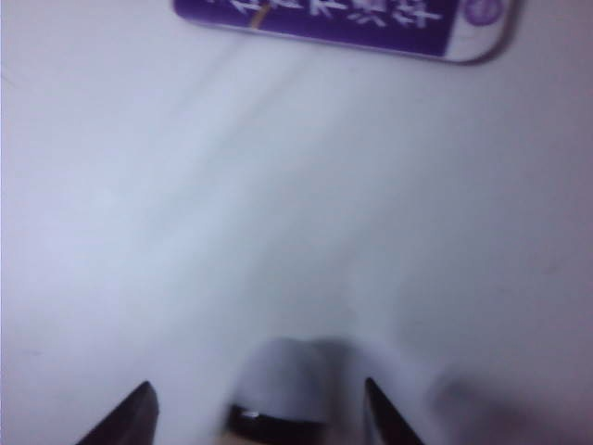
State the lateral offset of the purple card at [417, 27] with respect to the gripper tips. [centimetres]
4.2 centimetres right
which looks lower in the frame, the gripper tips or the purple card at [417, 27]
the gripper tips
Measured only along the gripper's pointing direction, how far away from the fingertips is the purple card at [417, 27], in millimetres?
about 75 millimetres
